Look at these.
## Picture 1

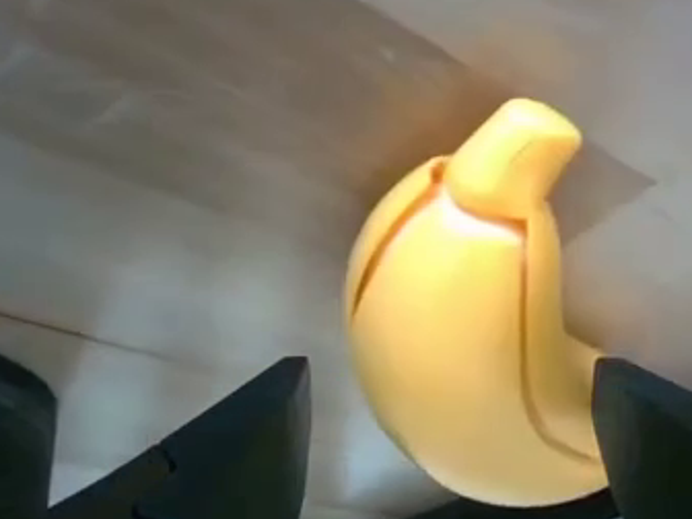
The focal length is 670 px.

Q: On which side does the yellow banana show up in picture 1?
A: right
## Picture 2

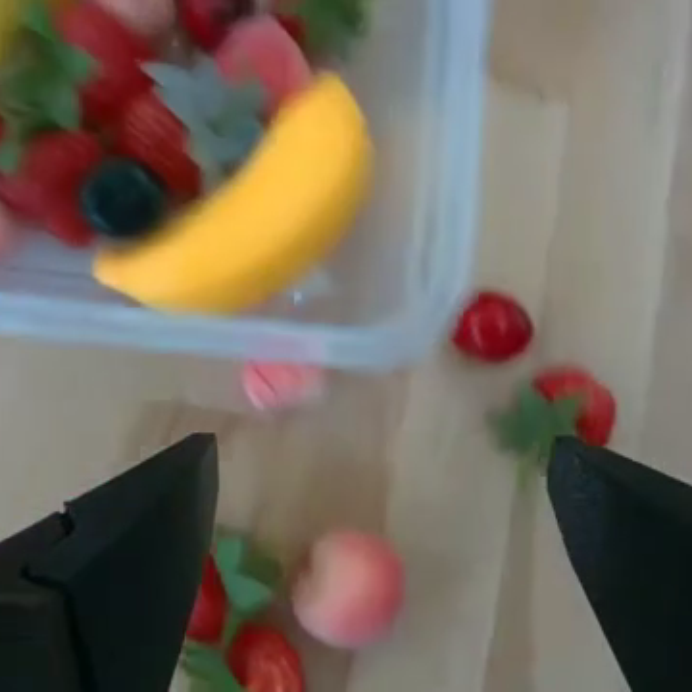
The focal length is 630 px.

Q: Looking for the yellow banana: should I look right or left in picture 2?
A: left
